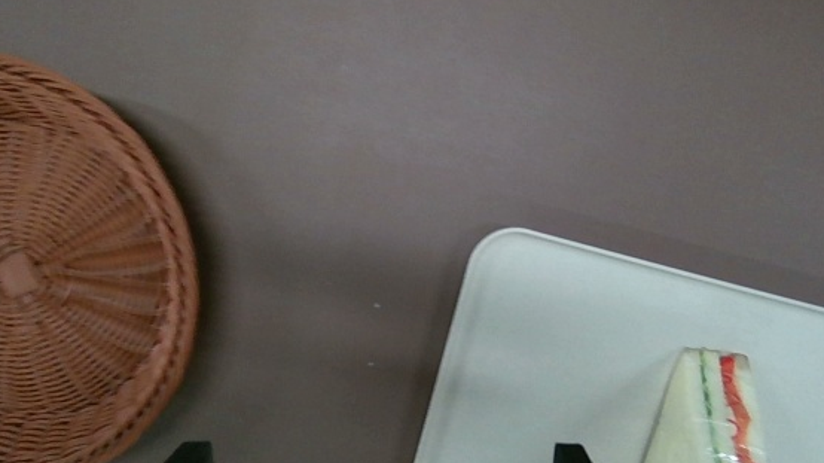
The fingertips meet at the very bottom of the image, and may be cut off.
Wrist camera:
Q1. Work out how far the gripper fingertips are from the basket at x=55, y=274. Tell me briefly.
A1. 36.7 centimetres.

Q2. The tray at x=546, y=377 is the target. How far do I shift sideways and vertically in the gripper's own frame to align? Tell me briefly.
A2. Shift 10.0 centimetres to the right and 7.6 centimetres down.

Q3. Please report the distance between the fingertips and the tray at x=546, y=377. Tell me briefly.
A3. I'd put it at 28.9 centimetres.

